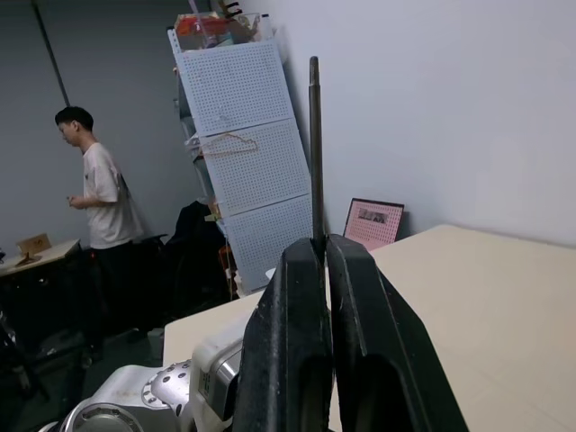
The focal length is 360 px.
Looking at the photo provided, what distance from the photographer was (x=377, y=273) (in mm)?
75

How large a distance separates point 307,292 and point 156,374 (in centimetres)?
24.5

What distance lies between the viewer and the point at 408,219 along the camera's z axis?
1.06 metres

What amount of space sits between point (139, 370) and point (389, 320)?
272 millimetres

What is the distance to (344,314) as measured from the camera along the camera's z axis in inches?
2.70

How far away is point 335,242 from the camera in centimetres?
9.1

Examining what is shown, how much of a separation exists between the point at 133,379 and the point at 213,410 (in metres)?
0.11

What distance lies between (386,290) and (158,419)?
21.7 centimetres

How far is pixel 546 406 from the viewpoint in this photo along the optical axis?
1.158 feet

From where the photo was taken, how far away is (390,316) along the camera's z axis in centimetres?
6.5

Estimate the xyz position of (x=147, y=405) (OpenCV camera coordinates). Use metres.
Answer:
(-0.090, 0.125, 0.230)

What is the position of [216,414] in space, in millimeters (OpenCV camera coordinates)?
(-36, 104, 184)

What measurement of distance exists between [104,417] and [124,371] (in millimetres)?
57

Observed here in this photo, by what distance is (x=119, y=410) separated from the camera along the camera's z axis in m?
0.23

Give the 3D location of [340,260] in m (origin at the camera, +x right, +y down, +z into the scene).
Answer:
(0.012, 0.010, 0.079)

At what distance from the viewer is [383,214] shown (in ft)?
3.70

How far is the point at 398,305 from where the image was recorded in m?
0.07

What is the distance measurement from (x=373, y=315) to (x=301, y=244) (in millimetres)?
28
